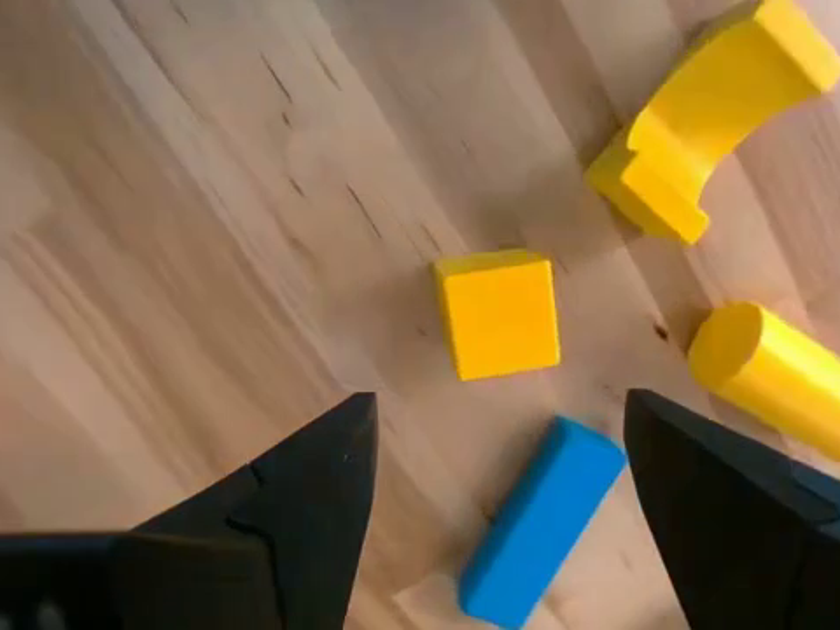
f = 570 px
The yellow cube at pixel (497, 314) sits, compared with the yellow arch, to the left in the photo.
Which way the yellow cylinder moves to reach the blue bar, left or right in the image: left.
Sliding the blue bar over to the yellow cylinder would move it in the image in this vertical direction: up.
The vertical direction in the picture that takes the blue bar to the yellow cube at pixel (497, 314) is up.
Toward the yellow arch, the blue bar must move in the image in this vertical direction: up.
